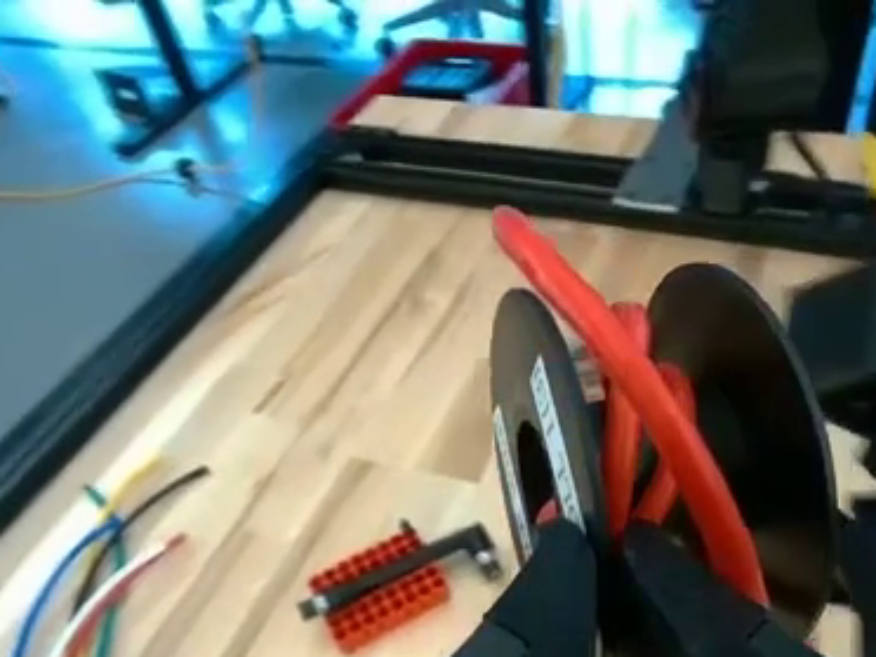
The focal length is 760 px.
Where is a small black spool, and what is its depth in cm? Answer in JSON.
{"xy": [717, 328], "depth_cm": 14.4}
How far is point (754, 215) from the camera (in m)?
0.589
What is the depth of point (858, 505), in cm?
22.6
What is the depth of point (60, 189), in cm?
261.2
